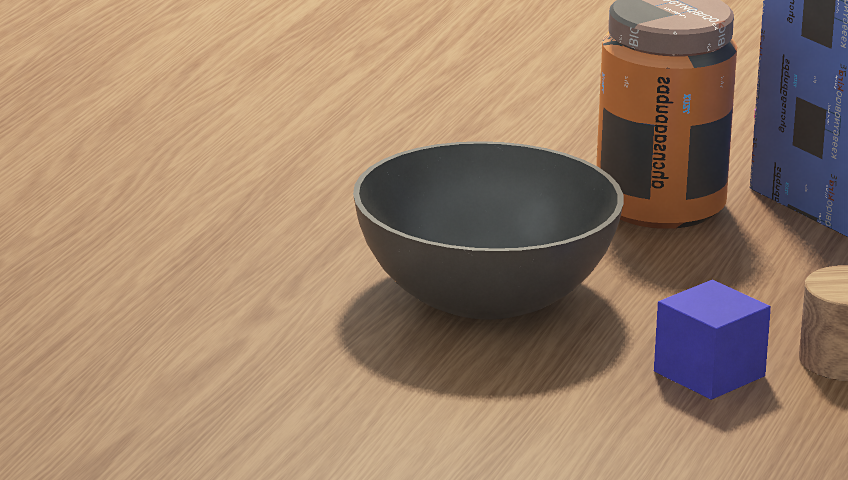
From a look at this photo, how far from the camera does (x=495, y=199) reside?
1.503 meters

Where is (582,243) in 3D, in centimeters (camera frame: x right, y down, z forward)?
(7.7, 0.2, 139.7)

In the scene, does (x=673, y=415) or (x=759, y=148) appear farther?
(x=759, y=148)

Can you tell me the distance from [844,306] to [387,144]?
362 millimetres

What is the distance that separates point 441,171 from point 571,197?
70 mm

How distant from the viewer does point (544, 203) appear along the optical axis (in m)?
1.496

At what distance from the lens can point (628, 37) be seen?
1.503 meters

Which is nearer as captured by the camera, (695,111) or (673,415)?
(673,415)

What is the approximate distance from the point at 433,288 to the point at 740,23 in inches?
19.59

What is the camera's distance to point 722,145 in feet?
5.024

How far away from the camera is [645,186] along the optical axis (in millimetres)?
1527

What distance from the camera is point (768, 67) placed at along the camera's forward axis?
155.4cm

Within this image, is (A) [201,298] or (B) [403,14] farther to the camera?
(B) [403,14]

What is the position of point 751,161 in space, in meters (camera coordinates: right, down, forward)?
(0.186, -0.045, 1.628)

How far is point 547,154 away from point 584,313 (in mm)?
96

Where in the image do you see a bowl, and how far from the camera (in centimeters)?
[487, 215], 150.2 centimeters

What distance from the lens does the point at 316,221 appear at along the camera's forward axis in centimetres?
154.1

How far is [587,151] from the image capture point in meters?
1.636
